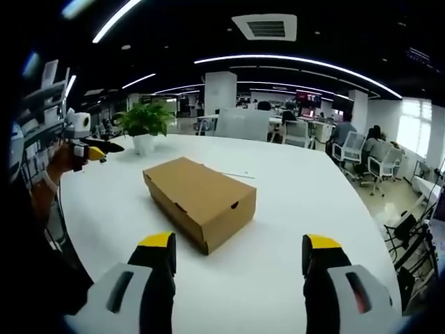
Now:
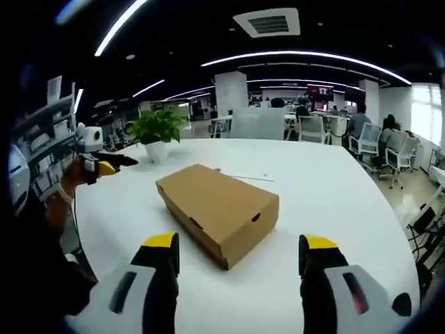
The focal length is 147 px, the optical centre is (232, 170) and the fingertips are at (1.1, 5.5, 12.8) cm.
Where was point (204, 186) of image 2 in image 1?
[189, 177]
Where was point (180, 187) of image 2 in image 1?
[167, 177]
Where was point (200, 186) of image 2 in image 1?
[185, 176]
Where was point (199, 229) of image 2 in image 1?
[182, 213]
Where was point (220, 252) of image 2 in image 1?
[201, 234]
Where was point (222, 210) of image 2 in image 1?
[205, 198]
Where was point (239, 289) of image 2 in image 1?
[219, 275]
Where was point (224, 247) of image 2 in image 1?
[205, 229]
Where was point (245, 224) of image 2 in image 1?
[225, 209]
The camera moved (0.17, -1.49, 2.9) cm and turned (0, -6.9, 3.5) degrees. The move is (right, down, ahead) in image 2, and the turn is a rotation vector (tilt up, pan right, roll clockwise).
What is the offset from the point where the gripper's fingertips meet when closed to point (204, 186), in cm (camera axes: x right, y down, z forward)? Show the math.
In image 1: (189, 177)
Lens distortion: small
With the camera's turn undone = (189, 177) rotated by (0, 6.9, -3.5) degrees = (208, 179)
Disparity in y = 179 − 186 = -7 px, too small to triangulate
Estimated depth ≈ 34.2 cm
Right of the camera ≈ -6.5 cm
Down from the camera ≈ 3.9 cm
From the fingertips = (right, down, depth) − fingertips = (-6.5, 3.9, 34.2) − (1.1, 5.5, 12.8) = (-7.6, -1.6, 21.4) cm
Between the fingers? no
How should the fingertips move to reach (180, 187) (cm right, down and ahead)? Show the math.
In image 1: (167, 177)
Lens distortion: small
With the camera's turn undone = (167, 177) rotated by (0, 6.9, -3.5) degrees = (188, 180)
Disparity in x = 188 − 180 = 8 px, too small to triangulate
Estimated depth ≈ 34.5 cm
Right of the camera ≈ -12.8 cm
Down from the camera ≈ 4.3 cm
From the fingertips = (right, down, depth) − fingertips = (-12.8, 4.3, 34.5) − (1.1, 5.5, 12.8) = (-13.9, -1.2, 21.7) cm
Between the fingers? no
